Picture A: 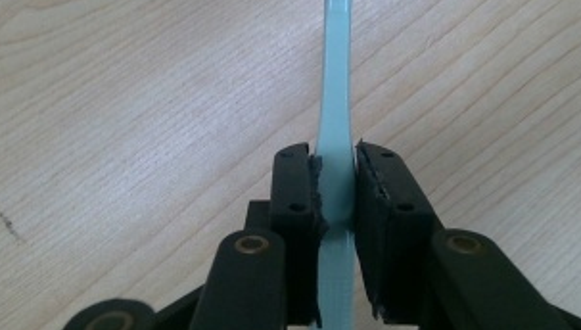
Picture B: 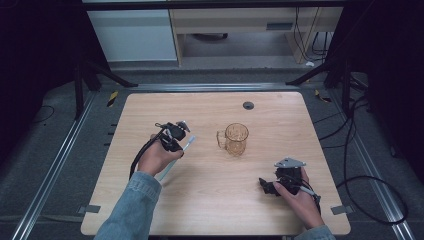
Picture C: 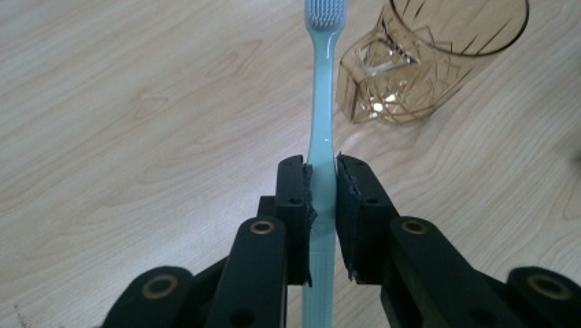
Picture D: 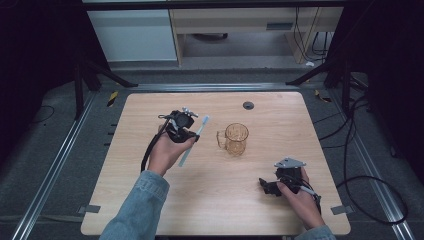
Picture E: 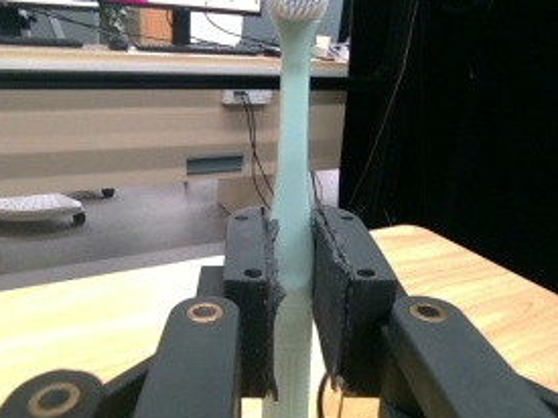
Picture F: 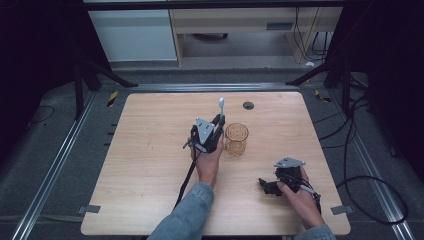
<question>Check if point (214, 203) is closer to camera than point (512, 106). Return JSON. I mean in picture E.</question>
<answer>{"result": false}</answer>
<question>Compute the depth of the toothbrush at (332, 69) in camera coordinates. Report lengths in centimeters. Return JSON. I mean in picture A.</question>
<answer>{"result_cm": 9.9}</answer>
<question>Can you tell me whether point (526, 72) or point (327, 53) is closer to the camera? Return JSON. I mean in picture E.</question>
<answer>{"result": "point (526, 72)"}</answer>
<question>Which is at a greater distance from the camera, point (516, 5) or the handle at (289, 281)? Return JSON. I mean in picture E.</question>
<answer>{"result": "point (516, 5)"}</answer>
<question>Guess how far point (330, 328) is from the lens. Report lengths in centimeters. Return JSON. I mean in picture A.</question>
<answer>{"result_cm": 10.7}</answer>
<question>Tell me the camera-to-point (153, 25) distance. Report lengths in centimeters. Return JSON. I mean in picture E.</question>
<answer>{"result_cm": 179.4}</answer>
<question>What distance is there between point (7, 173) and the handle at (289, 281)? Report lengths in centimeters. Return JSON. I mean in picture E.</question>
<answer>{"result_cm": 146.4}</answer>
